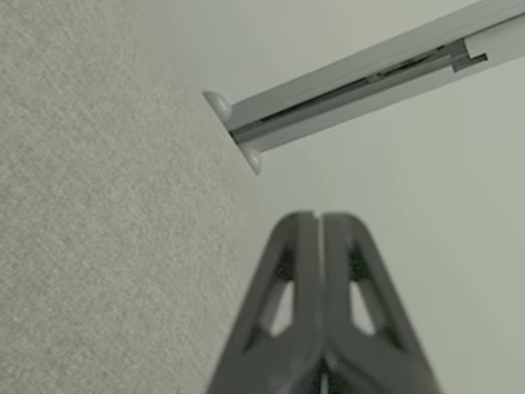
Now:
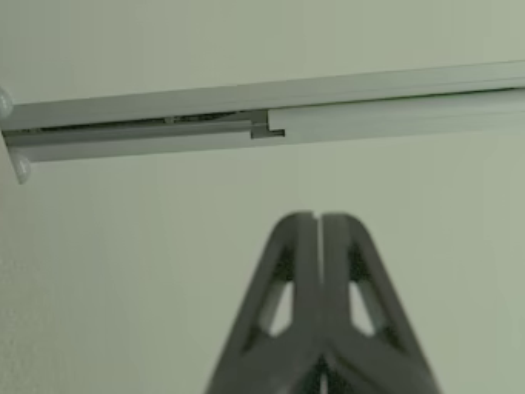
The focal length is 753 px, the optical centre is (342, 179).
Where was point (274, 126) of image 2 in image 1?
[475, 53]
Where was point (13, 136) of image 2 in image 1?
[238, 133]
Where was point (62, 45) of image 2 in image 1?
[261, 35]
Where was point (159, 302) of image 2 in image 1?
[414, 251]
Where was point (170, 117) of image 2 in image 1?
[375, 73]
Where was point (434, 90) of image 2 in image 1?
out of view
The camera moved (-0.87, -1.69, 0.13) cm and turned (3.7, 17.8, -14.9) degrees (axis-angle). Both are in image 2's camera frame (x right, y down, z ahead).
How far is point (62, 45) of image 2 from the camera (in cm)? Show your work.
Same point in image 1: (261, 35)
Lens distortion: small
Without the rotation = (261, 35) rotated by (-3.7, -17.8, 14.9) degrees = (51, 27)
Disparity in y = 27 - 45 = -18 px
Pixels from centre = 27 - 179 = -152 px
Depth = (focal length * move down - pixels from centre * move ahead) / disparity = (753 * (-1.69) - (-152) * 0.13) / (-18) = (-1272.57 - (-19.76)) / (-18) = -1252.81 / (-18) = 69.6 cm
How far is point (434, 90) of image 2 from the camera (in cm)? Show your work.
Same point in image 1: out of view, so can't triangulate
Estimated depth ≈ 76.8 cm
